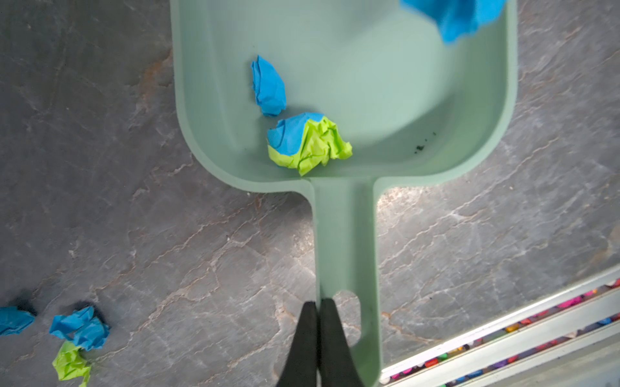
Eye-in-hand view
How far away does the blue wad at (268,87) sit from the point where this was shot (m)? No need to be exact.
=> The blue wad at (268,87) sits about 0.11 m away.
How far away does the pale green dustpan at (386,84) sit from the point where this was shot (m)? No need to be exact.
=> The pale green dustpan at (386,84) sits about 0.12 m away.
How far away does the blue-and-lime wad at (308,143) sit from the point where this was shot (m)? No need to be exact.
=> The blue-and-lime wad at (308,143) sits about 0.11 m away.
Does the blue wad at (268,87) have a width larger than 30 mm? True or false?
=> False
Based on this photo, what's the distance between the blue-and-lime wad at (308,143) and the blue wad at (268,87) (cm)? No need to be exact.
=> Best guess: 4 cm.
